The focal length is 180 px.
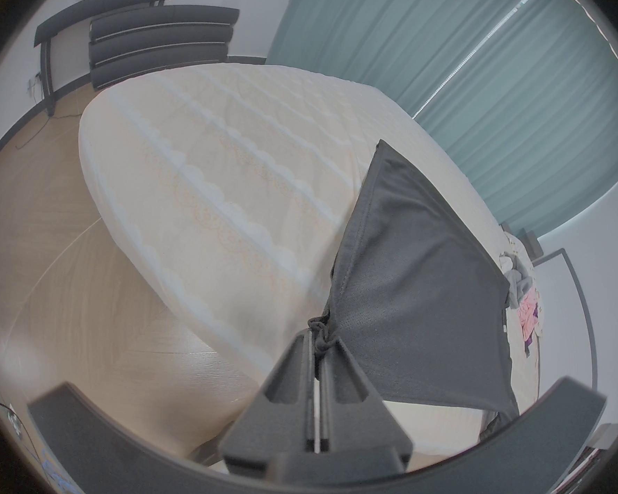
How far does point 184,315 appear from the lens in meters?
0.123

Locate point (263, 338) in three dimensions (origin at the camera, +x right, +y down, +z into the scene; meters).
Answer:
(-0.034, 0.068, 0.124)

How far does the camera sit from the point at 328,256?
17.2 cm

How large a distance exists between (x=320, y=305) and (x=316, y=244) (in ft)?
0.184

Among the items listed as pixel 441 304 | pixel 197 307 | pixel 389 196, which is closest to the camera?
pixel 197 307

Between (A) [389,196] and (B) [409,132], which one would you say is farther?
(B) [409,132]

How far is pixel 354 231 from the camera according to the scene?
18.1 cm

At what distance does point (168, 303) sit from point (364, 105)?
71.6cm

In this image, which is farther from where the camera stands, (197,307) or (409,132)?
(409,132)

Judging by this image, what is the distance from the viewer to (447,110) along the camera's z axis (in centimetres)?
93.8

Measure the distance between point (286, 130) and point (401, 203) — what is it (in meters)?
0.203

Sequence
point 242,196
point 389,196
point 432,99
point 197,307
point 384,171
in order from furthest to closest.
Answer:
1. point 432,99
2. point 384,171
3. point 389,196
4. point 242,196
5. point 197,307

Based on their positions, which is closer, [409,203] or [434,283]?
[434,283]

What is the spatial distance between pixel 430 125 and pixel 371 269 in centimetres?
165.5

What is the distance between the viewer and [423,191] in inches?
11.98

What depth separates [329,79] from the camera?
509 mm

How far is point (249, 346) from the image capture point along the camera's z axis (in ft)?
0.396

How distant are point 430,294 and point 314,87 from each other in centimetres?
54.0

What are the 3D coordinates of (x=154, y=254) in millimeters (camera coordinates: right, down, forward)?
(-124, 7, 119)

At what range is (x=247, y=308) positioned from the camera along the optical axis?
12.8 cm

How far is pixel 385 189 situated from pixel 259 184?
17.5 cm

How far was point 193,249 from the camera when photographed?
127mm

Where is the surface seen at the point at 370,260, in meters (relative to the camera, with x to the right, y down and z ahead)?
(0.061, 0.014, 0.171)
